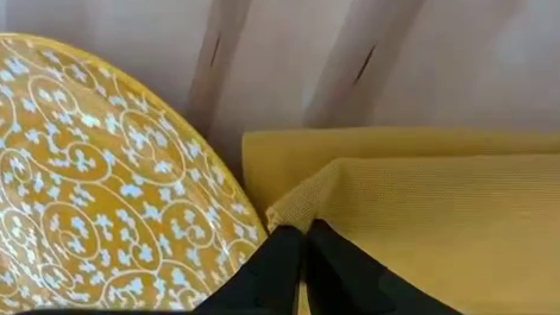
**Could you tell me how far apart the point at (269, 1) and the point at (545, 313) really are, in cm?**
13.6 cm

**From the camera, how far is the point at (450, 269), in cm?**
12.6 cm

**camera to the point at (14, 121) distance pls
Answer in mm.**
160 mm

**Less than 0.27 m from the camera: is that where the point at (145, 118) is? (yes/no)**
yes

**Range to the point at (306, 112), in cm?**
13.3 cm

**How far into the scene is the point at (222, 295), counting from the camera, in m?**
0.061 m

